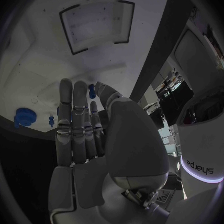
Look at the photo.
The surface at <71, 69> or the surface at <153, 68>, which one's closer?
Answer:
the surface at <71, 69>
In terms of distance to the camera, which is greater: the surface at <145, 88> or the surface at <124, 47>?
Answer:
the surface at <145, 88>
How far away from the viewer does the surface at <132, 90> sit?
Answer:
22.6cm
The surface at <106, 45> and the surface at <123, 84>: which is further from the camera?
Answer:
the surface at <123, 84>
Estimate, in the real 3D scene, the distance from the surface at <71, 69> to the surface at <124, 47>.
Answer:
8.6cm
How far is the surface at <153, 68> to the surface at <123, 84>?
Answer:
9.8cm
